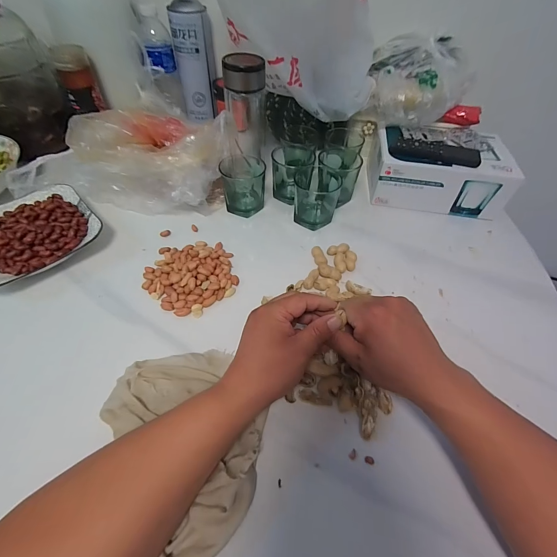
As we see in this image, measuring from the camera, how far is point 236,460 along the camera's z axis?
0.270 meters

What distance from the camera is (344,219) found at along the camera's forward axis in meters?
0.528

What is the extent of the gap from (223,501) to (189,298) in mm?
232

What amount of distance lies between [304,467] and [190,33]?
0.779m

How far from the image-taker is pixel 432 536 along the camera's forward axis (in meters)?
0.257

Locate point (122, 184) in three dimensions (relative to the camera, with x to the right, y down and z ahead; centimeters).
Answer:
(-26.0, -15.7, 49.0)

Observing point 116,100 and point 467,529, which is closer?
point 467,529

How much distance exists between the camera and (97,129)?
0.496 m

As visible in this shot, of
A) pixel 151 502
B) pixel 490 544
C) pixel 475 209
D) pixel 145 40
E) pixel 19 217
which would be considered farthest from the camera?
pixel 145 40

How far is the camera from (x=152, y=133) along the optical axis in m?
0.555

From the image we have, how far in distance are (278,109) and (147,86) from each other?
274 mm

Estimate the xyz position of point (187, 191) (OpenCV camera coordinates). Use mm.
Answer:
(-147, -140, 474)

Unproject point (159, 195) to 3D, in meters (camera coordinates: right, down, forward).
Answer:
(-0.198, -0.138, 0.486)

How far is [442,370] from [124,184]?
0.521 meters

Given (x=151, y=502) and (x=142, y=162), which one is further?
(x=142, y=162)

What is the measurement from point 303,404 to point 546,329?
1.139 feet

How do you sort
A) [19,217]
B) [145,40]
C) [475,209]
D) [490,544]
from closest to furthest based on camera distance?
[490,544]
[19,217]
[475,209]
[145,40]

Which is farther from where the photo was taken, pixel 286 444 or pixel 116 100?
pixel 116 100

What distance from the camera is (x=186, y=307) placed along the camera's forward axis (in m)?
0.386

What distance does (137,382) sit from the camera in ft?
0.981

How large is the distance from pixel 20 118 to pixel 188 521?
27.76 inches

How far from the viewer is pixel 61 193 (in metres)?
0.487

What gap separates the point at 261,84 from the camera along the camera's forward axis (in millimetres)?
447
